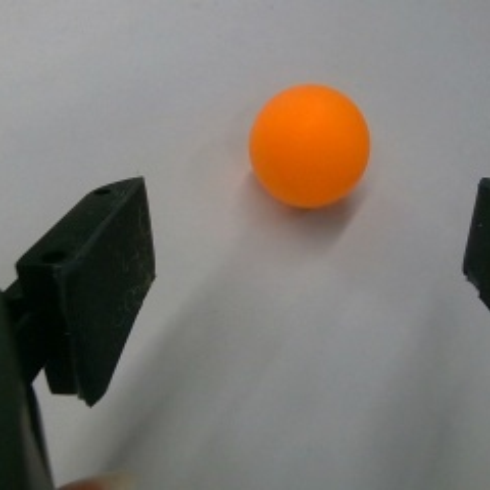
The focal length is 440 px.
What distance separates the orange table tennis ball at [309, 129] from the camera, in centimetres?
13.1 cm
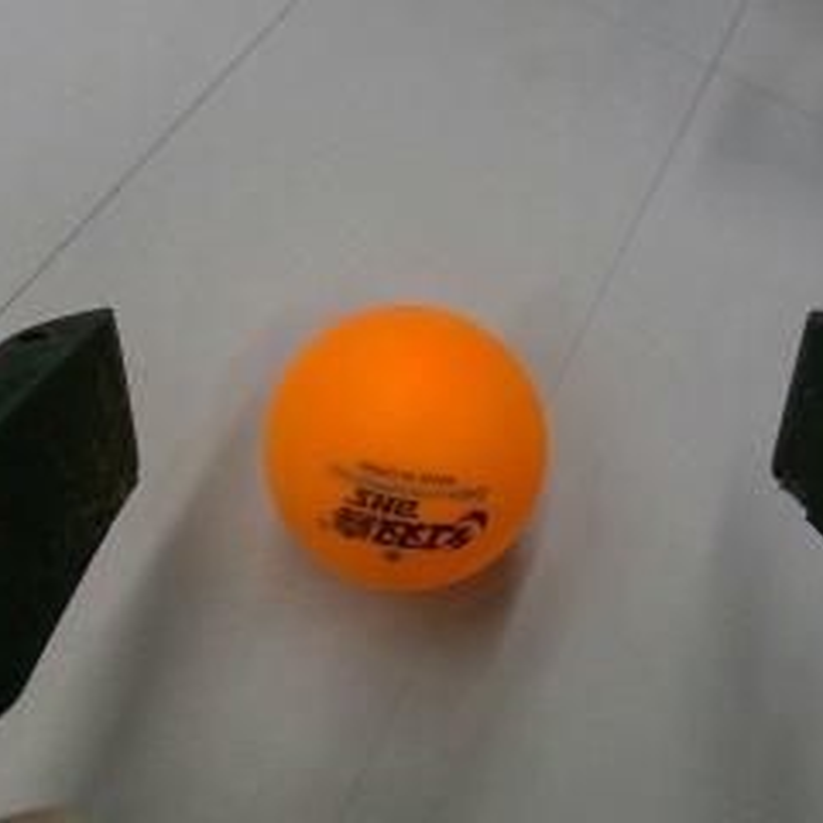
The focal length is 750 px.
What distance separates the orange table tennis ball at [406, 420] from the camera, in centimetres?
9.0 cm
